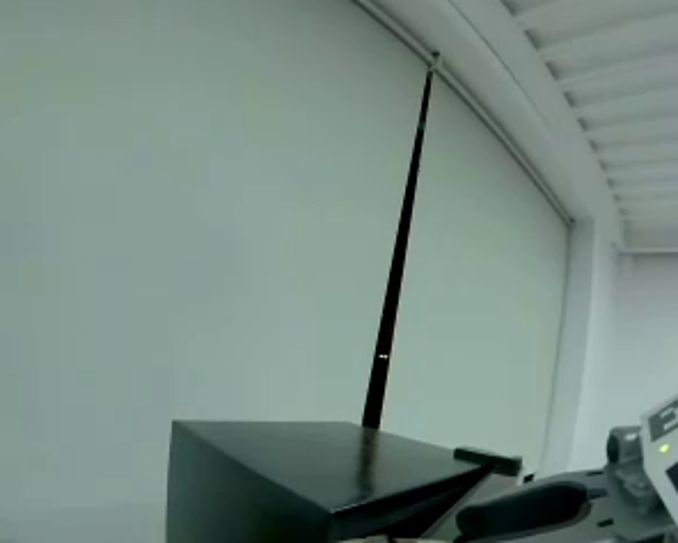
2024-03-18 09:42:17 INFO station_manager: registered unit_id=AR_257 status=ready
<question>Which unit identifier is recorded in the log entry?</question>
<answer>The recorded unit identifier is AR_257.</answer>
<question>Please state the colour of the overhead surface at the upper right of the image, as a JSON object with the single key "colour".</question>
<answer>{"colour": "white"}</answer>
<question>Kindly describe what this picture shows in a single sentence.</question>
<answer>The picture shows a black box-shaped object and a thin black tapering pole in front of a large pale surface, with part of a grey and black mechanical device at the lower right.</answer>
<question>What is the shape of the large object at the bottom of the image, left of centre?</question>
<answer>It is box-shaped, with flat faces and straight edges.</answer>
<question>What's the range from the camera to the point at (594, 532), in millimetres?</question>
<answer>It's roughly 109 millimeters from the lens.</answer>
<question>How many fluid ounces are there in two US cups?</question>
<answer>There are 16 US fluid ounces in two US cups.</answer>
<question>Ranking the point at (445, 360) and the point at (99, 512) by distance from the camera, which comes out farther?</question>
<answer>I'd go with the point at (445, 360).</answer>
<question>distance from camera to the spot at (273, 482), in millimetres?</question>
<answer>That's 268 millimeters.</answer>
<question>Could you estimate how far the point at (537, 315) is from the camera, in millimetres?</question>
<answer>I'd say 2007 millimeters.</answer>
